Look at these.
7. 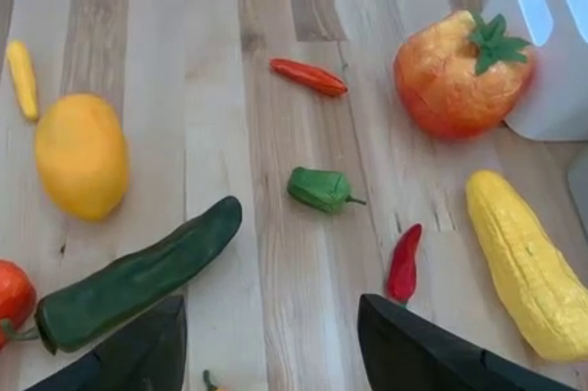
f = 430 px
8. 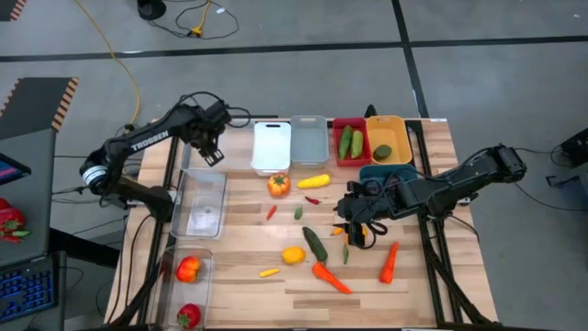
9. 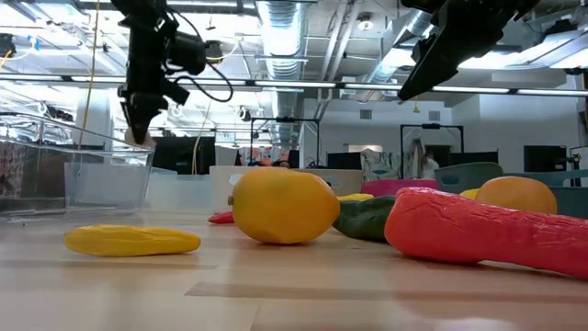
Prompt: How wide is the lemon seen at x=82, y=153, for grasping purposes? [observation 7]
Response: 2.0 inches.

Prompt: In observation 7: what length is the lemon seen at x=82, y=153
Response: 2.9 inches.

